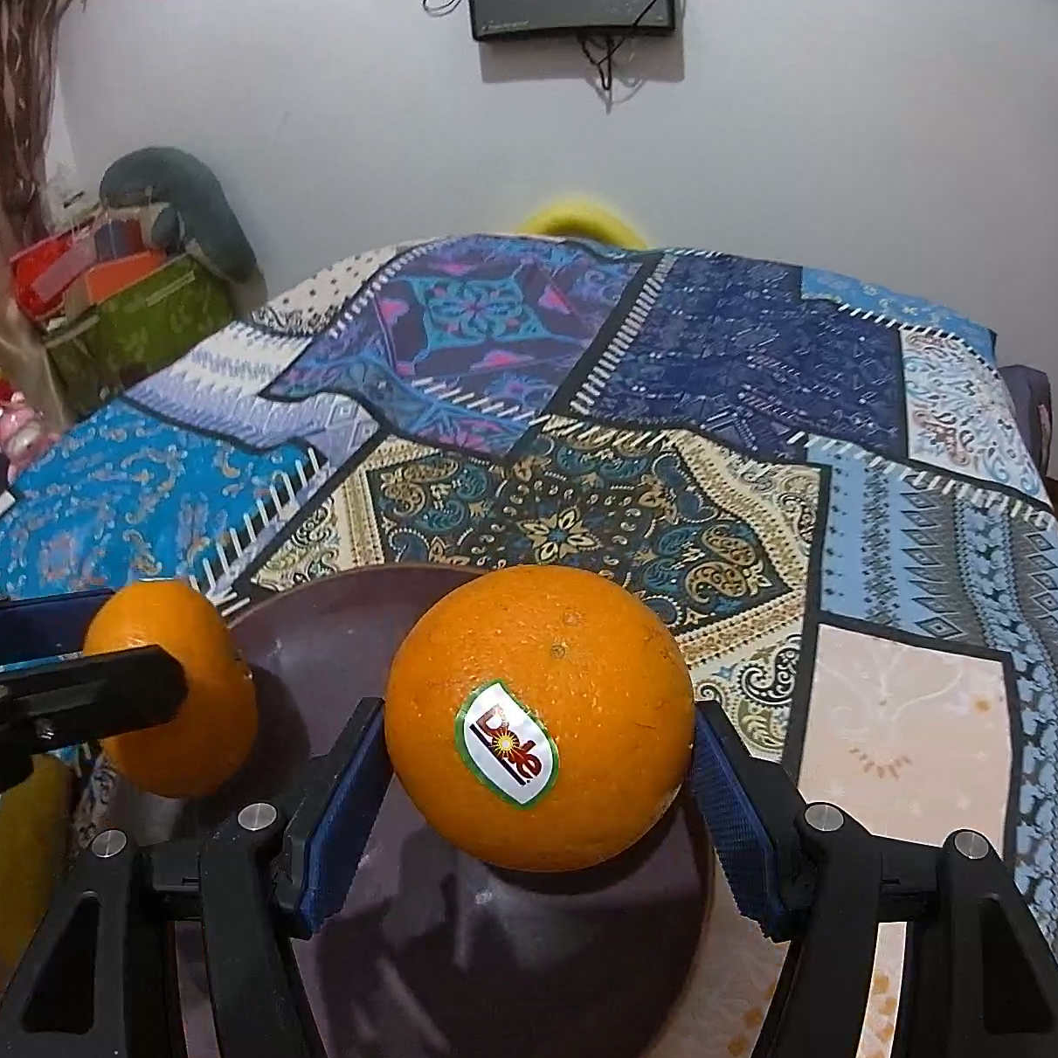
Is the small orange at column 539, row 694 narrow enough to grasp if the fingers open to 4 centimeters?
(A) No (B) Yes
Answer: (A)
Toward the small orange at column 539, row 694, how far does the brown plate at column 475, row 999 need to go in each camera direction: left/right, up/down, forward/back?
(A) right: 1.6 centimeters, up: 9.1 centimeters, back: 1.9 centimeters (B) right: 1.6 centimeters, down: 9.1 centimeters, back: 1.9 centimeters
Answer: (A)
